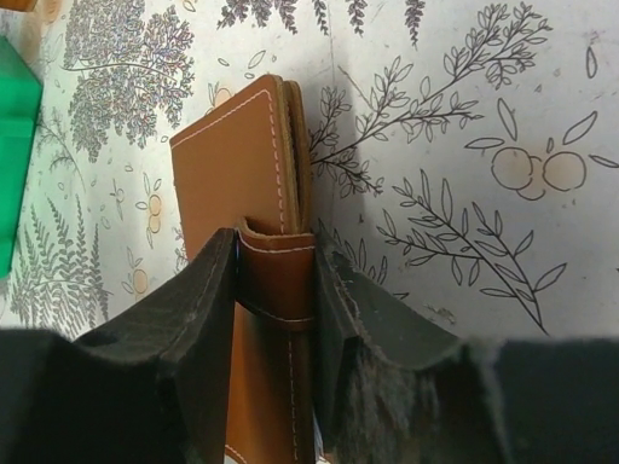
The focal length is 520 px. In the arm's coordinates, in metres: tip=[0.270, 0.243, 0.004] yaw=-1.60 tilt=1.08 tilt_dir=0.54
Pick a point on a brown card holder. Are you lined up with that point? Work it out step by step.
Brown card holder: at (242, 173)
Spot straight below the gripper: (305, 239)
Error right in the picture: about -0.003 m
Error up in the picture: about 0.021 m
Picture right, in the arm's axes = (cos(yaw), sin(yaw)) = (cos(-1.60), sin(-1.60)) = (-0.029, -1.000)
Picture up, in the arm's axes = (-sin(yaw), cos(yaw)) = (1.000, -0.029)
Move = error right * picture right + error up * picture up = -0.003 * (-0.029, -1.000) + 0.021 * (1.000, -0.029) = (0.021, 0.002) m
New position = tip + move = (0.270, 0.243) + (0.021, 0.002) = (0.291, 0.245) m
Distance to move = sqrt(0.021^2 + 0.002^2) = 0.021 m
Lined up (within 0.02 m)? 0.021 >= 0.02, so no
